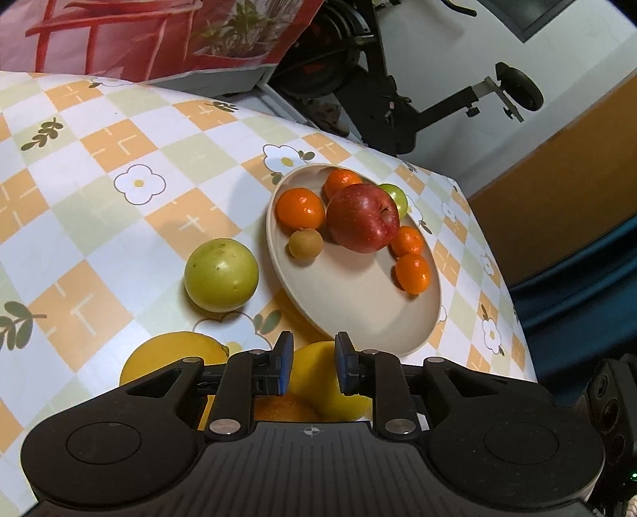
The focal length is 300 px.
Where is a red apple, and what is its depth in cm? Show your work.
Position in the image: (361, 218)
Endpoints: (362, 183), (362, 253)
Span in pixels = 253 - 183 = 70 px
Actual span ~ 5.8 cm
Depth = focal length * actual span / span in pixels = 300 * 5.8 / 70 = 24.9 cm
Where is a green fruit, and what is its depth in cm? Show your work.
Position in the image: (222, 270)
Endpoints: (221, 238), (221, 311)
Span in pixels = 311 - 238 = 73 px
Actual span ~ 4.5 cm
Depth = focal length * actual span / span in pixels = 300 * 4.5 / 73 = 18.5 cm
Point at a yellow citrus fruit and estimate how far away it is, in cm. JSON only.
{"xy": [164, 348], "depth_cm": 12.6}
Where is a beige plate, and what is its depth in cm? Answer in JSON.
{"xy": [348, 291], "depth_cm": 26.2}
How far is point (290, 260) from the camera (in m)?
0.243
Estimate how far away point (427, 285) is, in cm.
28.9
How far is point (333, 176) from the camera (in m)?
0.284
